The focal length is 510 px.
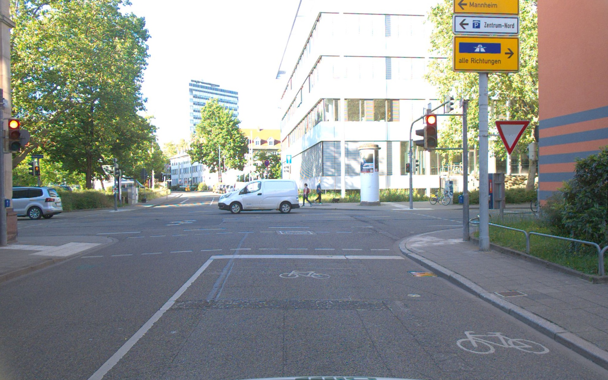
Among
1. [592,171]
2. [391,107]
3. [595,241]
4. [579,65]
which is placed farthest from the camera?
[391,107]

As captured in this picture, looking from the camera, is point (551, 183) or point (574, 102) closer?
point (574, 102)

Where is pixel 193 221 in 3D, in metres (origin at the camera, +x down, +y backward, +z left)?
(1.43, -21.99, 4.97)

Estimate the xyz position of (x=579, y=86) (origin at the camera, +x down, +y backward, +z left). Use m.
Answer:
(-2.87, -15.33, -8.09)

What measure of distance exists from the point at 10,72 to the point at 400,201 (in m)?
29.0

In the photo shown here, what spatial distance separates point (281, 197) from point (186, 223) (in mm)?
7942

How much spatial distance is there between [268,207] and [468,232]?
47.2 feet

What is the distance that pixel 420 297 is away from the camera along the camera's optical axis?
288 inches

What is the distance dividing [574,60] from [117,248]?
46.9ft

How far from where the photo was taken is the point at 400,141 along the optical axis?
4823 cm

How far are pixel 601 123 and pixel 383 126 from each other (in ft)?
110

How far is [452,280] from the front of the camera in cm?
879

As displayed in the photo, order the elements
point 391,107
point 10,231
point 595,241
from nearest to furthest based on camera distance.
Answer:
1. point 595,241
2. point 10,231
3. point 391,107

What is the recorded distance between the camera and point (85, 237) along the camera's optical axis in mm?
16778

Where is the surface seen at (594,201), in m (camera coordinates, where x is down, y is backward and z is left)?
(0.24, -9.15, -5.12)

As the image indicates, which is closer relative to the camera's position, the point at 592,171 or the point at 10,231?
the point at 592,171

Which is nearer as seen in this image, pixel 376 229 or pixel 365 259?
pixel 365 259

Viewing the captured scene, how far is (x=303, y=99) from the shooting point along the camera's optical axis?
60408mm

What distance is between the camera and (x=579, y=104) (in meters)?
15.3

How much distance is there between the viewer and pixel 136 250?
1306 cm

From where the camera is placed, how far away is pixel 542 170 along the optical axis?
17.2 metres

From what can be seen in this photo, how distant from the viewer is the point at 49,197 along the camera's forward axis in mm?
27012

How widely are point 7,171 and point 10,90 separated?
2205 millimetres
